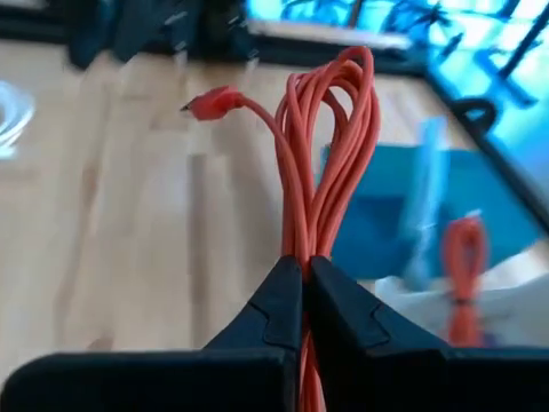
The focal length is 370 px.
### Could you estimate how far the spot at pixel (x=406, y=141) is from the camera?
524 mm

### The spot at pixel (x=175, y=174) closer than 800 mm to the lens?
yes

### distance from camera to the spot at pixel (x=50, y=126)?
407 mm

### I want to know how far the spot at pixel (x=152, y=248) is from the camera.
328 mm

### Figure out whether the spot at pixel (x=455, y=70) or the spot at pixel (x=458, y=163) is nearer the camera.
the spot at pixel (x=458, y=163)

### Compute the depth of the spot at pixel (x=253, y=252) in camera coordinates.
346 mm

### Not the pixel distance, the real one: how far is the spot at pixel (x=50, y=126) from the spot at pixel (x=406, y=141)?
451 mm

